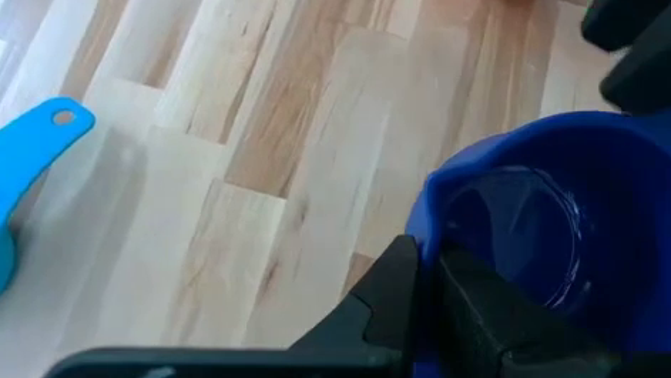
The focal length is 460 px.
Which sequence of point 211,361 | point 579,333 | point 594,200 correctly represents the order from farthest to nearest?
point 594,200 → point 579,333 → point 211,361

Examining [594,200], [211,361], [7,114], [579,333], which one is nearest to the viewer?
[211,361]

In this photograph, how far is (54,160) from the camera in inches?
9.99

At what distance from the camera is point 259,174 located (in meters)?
0.273

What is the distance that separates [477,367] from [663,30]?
0.220 feet

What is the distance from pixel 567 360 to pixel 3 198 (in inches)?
10.75

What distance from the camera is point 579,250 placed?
0.452 feet

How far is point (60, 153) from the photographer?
0.836ft

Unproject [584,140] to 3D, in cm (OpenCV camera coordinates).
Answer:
(6.6, -1.3, 11.5)

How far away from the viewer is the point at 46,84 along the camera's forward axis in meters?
0.292

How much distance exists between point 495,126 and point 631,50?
19.5 centimetres

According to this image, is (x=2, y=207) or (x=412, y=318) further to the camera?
(x=2, y=207)

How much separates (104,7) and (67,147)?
0.103 metres

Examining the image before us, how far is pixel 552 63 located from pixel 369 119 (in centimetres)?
12.4

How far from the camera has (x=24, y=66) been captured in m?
0.296

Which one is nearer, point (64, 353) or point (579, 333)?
point (579, 333)

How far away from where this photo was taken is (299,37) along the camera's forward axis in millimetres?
292

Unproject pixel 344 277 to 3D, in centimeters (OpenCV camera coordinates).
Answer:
(0.5, 4.9, 25.8)

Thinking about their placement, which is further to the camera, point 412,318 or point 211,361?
point 412,318

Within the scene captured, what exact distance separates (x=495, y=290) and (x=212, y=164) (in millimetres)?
225

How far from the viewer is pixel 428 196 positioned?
0.312 feet

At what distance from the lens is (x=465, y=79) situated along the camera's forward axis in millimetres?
280

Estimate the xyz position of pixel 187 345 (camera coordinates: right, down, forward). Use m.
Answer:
(-0.077, 0.083, 0.254)
